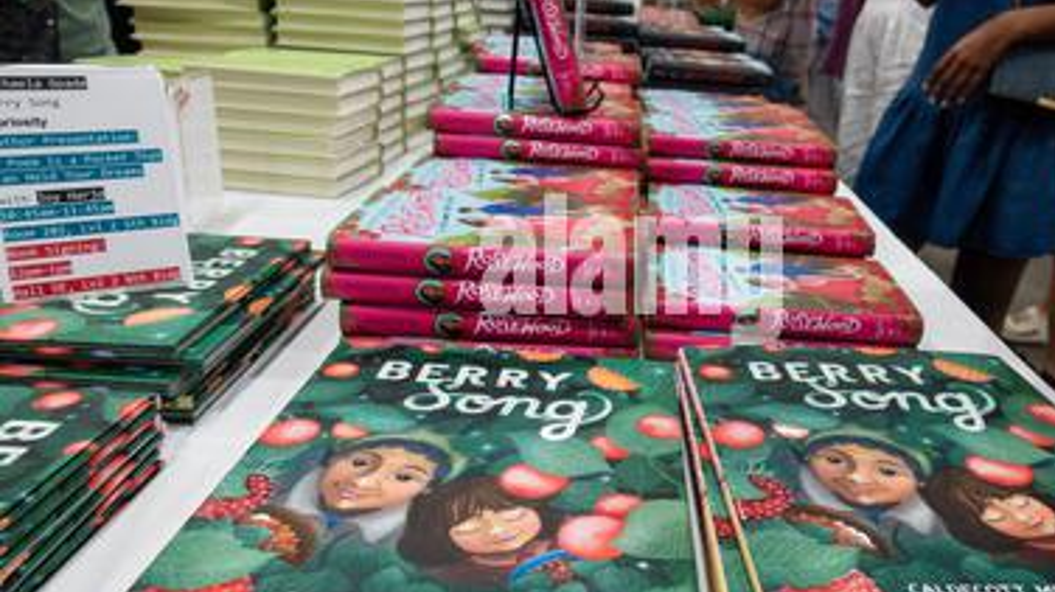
Compute the norm of the vector from the pink book spine near (469, 296) to the pink book near (495, 217). (in centimeters) 7.2 cm.
Where along the depth axis is the pink book near (495, 217), counting from the camera in centimeters? 83.3 cm.
